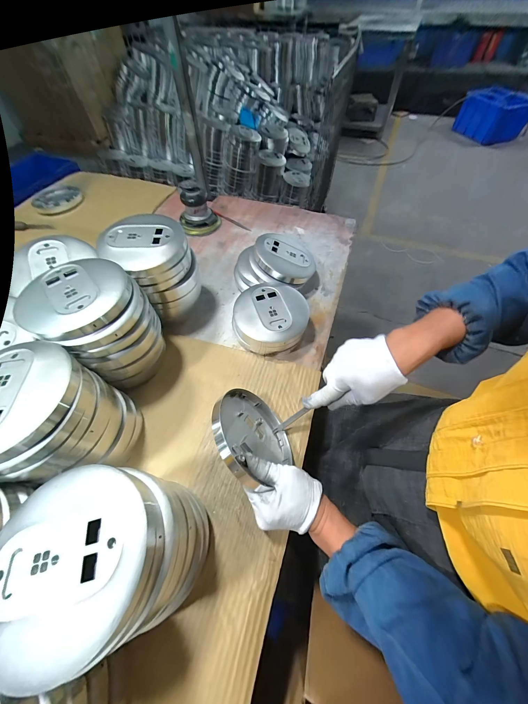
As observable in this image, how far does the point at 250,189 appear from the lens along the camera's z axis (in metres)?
1.160

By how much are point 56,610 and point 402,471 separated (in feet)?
1.214

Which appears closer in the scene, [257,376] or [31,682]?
[31,682]

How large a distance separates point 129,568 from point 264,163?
1.281m

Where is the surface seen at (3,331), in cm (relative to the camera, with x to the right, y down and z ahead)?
(-33.6, -2.6, 32.4)

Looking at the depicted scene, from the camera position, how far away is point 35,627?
0.174m

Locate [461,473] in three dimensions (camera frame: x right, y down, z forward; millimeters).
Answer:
(185, 114, 236)

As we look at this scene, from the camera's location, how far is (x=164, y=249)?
0.388 metres

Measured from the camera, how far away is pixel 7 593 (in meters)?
0.188

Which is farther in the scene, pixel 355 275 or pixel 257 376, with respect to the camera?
pixel 355 275

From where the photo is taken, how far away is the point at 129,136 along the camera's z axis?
1.271 metres

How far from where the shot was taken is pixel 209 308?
1.763 feet

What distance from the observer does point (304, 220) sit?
0.704m

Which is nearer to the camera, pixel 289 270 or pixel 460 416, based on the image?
pixel 460 416

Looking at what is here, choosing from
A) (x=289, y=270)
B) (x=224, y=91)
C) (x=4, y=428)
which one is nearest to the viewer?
(x=4, y=428)

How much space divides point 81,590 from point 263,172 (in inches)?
51.27

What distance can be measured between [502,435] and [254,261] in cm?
44.4

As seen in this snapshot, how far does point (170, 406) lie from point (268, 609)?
0.968ft

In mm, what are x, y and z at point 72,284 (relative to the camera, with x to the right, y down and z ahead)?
(-248, -88, 326)

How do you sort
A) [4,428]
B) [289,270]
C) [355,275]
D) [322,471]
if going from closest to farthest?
[4,428], [322,471], [289,270], [355,275]

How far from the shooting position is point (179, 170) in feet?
3.960

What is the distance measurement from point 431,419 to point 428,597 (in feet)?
0.709

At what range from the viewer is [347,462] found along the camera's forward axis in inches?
16.41
